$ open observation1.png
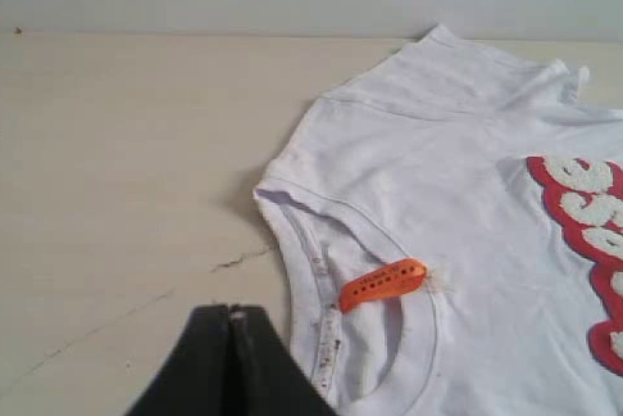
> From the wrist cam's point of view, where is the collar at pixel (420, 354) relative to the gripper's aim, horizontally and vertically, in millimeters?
right by 99, then down by 126
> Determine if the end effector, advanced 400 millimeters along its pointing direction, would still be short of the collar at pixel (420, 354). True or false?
false
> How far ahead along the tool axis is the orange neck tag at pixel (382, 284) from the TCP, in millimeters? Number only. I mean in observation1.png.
206
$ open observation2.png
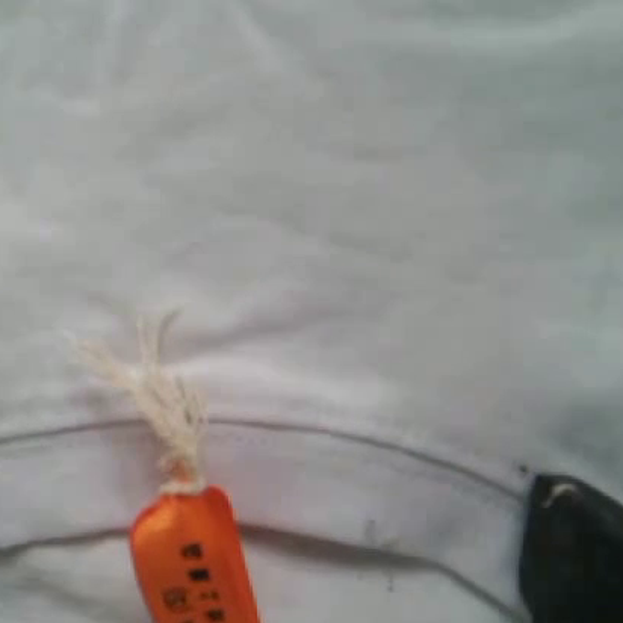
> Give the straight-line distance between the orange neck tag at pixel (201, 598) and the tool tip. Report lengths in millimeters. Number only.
19
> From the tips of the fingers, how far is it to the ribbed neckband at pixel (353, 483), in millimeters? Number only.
20
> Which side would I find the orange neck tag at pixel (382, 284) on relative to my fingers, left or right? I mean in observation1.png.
right
